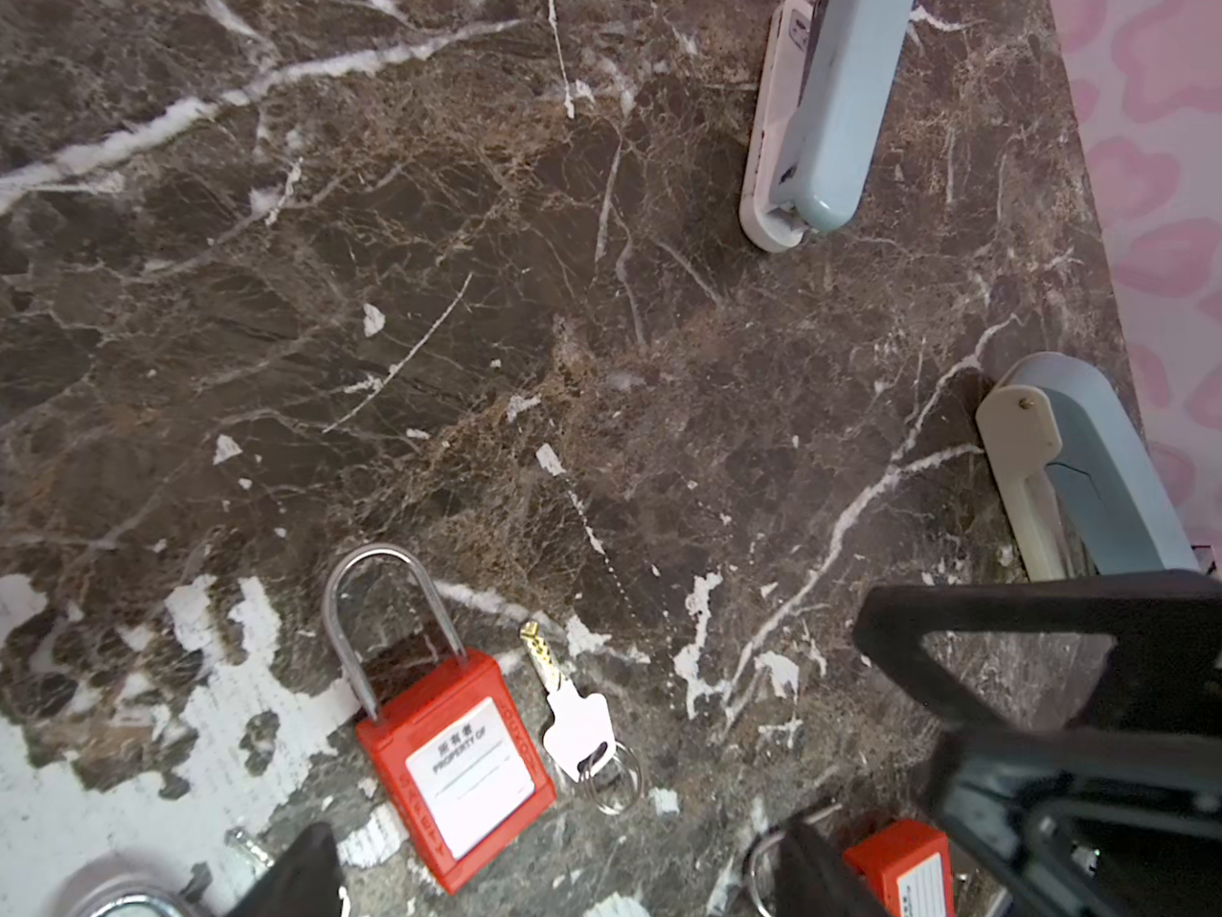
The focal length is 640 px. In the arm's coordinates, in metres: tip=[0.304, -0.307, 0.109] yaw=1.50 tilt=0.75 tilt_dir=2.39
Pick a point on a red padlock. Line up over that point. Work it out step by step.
Red padlock: at (453, 752)
Going straight down, the gripper lands at: (384, 733)
Gap right in the picture ≈ 0.018 m
Gap up in the picture ≈ -0.007 m
Picture right, in the arm's axes = (cos(yaw), sin(yaw)) = (cos(1.50), sin(1.50)) = (0.071, 0.997)
Picture up, in the arm's axes = (-sin(yaw), cos(yaw)) = (-0.997, 0.071)
Move = gap right × picture right + gap up × picture up = 0.018 × (0.071, 0.997) + (-0.007) × (-0.997, 0.071) = (0.008, 0.017) m
Goal = tip + move = (0.304, -0.307) + (0.008, 0.017) = (0.312, -0.290) m
Distance to move = √(0.008² + 0.017²) = 0.019 m
Lined up before moving (within 0.02 m)? 0.019 < 0.02, so yes
